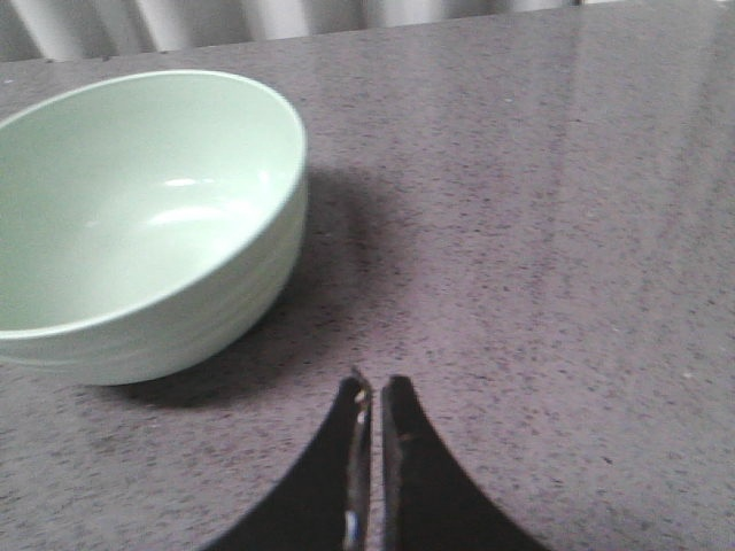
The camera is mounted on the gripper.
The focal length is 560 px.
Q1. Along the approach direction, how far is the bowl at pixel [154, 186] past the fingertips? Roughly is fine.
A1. 262 mm.

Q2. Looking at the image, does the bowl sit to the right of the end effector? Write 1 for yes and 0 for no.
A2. 0

